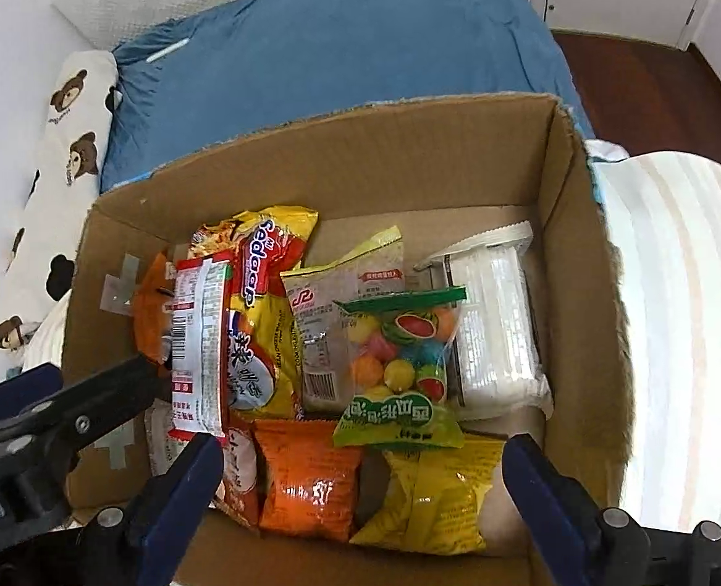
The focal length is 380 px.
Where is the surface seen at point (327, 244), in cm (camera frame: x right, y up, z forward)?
(-2.3, 3.5, 27.0)

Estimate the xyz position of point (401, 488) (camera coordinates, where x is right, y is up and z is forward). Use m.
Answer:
(0.023, -0.109, 0.194)

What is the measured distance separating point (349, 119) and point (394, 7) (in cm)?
98.2

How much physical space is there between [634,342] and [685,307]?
4.9 centimetres

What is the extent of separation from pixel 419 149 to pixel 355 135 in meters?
0.03

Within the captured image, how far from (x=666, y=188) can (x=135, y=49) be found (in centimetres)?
149.5

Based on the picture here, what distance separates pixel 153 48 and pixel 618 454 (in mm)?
1498

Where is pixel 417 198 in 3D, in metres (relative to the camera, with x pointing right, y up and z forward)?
(0.037, 0.061, 0.240)

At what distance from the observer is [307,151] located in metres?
0.20

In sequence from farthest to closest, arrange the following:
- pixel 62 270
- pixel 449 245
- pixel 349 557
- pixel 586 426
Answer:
pixel 62 270 > pixel 449 245 > pixel 349 557 > pixel 586 426

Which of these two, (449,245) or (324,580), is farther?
(449,245)

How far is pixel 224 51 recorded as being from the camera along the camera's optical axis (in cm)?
93.8

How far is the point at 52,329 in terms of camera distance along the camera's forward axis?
15.33 inches

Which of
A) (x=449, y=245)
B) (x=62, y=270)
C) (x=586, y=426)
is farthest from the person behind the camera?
(x=62, y=270)

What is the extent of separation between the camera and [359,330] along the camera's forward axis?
0.20 meters

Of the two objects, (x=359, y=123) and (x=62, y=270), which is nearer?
(x=359, y=123)

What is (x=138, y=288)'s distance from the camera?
0.944 feet

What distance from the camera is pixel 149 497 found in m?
0.07

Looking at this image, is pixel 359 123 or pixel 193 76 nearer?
pixel 359 123

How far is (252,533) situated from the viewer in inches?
8.54

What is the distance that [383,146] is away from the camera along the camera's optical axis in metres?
0.19

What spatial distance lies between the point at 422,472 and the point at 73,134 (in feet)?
4.16

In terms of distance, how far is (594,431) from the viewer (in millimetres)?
134
